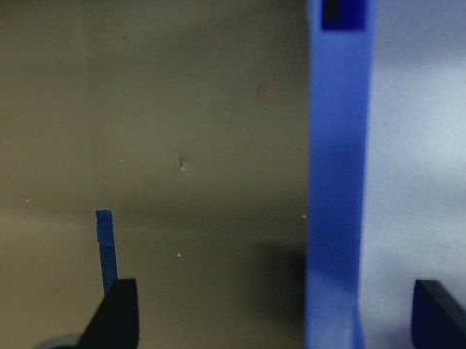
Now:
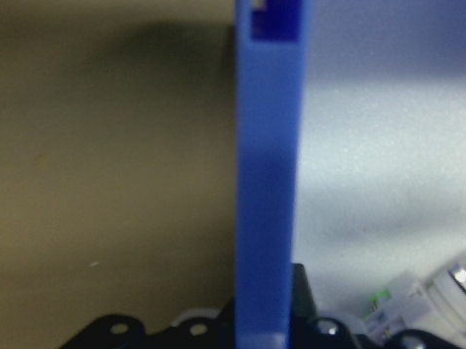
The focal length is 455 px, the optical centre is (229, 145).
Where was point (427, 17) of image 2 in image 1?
out of view
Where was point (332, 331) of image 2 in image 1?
on the gripper
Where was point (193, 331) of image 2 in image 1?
on the gripper
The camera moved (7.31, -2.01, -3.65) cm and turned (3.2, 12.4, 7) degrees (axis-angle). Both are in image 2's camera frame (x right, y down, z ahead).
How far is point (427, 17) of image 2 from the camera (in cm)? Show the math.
Match in image 1: out of view, so can't triangulate
Depth by eye ≈ 21.2 cm
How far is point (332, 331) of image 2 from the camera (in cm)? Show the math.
Match in image 1: it moves with the camera, so can't triangulate
Depth by eye ≈ 11.0 cm
